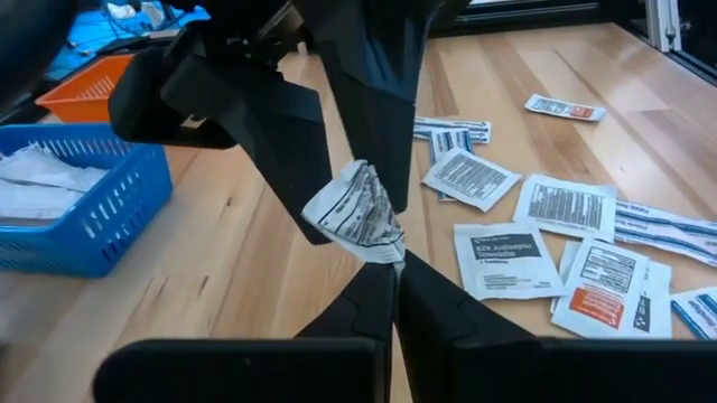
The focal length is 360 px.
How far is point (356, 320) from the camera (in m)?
0.064
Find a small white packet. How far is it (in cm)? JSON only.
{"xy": [558, 108], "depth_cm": 33.4}
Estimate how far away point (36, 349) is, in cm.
20.5
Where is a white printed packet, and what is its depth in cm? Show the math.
Position in the image: (506, 266)
Edges: (458, 262), (551, 260)
Span in the image = sqrt((551 - 458)^2 + (262 - 260)^2) = 93 px
Real span: about 5.3 cm
Distance from the camera = focal length * real span / span in the image = 360 * 5.3 / 93 = 20.5 cm
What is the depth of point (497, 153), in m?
0.294
